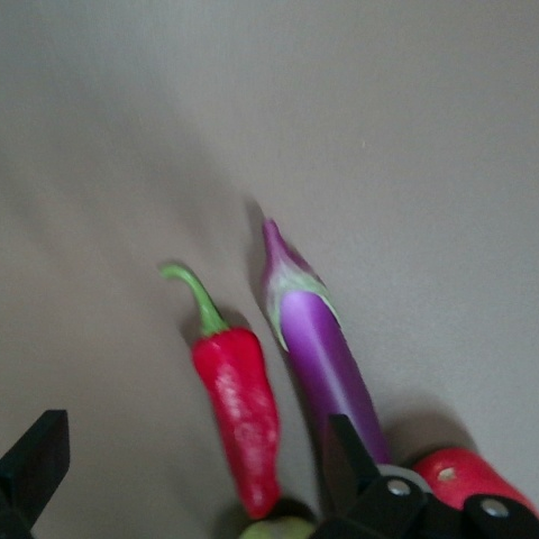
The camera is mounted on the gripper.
Question: Which way and how far, horizontally and vertically, to line the fingers up with the purple eggplant located at (302,314)?
Answer: 0.05m right; 0.03m up.

Question: Tell me the distance between the camera and the purple eggplant located at (302,314).
Answer: 0.24m.

